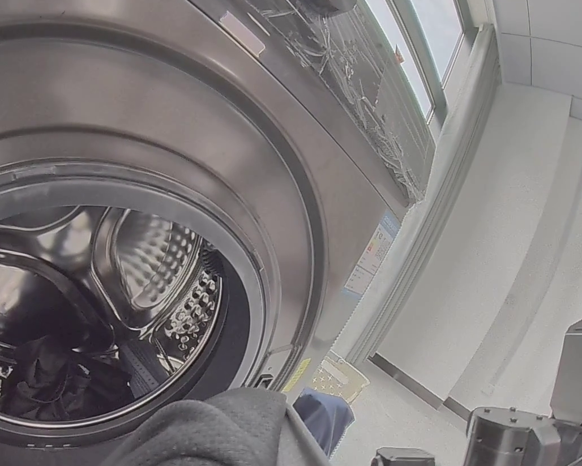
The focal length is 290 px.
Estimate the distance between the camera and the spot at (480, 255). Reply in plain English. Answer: The distance from the camera to the spot at (480, 255) is 2.1 meters.
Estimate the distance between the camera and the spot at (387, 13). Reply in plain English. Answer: The distance from the camera to the spot at (387, 13) is 1.3 meters.
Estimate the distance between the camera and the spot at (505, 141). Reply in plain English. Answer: The distance from the camera to the spot at (505, 141) is 2.2 meters.
